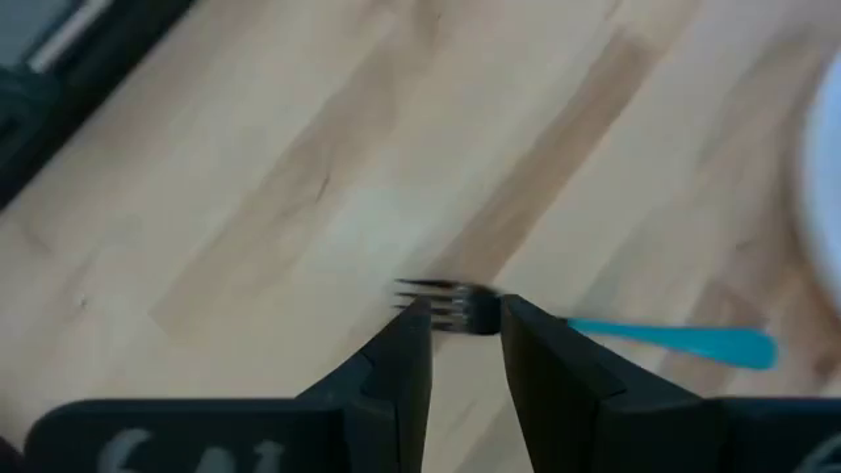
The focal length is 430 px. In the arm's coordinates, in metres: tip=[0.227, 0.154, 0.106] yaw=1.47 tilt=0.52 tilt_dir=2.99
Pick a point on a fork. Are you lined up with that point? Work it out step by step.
Fork: at (465, 310)
Going straight down, the gripper lands at: (438, 315)
Error right in the image ≈ 0.015 m
Error up in the image ≈ 0.003 m
Image right, in the arm's axes = (cos(yaw), sin(yaw)) = (cos(1.47), sin(1.47)) = (0.101, 0.995)
Image up, in the arm's axes = (-sin(yaw), cos(yaw)) = (-0.995, 0.101)
Move = error right × image right + error up × image up = 0.015 × (0.101, 0.995) + 0.003 × (-0.995, 0.101) = (-0.001, 0.015) m
Goal = tip + move = (0.227, 0.154) + (-0.001, 0.015) = (0.226, 0.169) m
Length of the move = √((-0.001)² + 0.015²) = 0.015 m
Lined up (within 0.02 m)? 0.015 < 0.02, so yes
